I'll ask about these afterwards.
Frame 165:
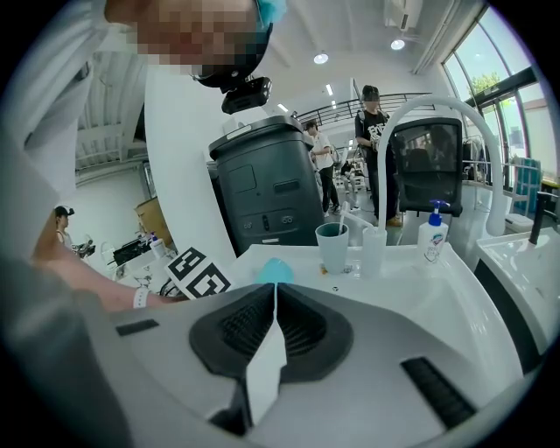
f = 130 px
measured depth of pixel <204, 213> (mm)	627
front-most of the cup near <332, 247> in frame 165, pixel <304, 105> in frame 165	cup near <332, 247> in frame 165
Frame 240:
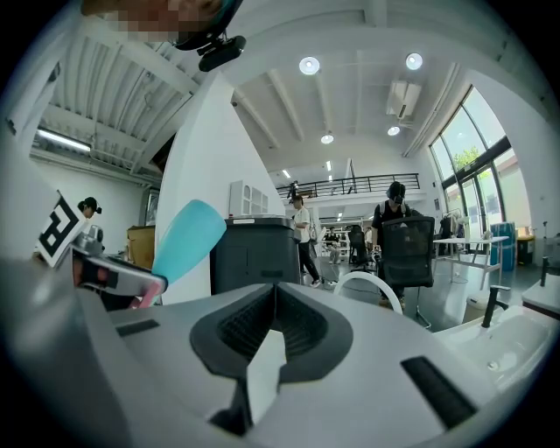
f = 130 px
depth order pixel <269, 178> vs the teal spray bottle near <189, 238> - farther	pixel <269, 178>
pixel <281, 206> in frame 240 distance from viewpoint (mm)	4266
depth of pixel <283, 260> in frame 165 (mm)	433
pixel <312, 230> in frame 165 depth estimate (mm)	662
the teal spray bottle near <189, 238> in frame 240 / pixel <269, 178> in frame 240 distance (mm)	3705
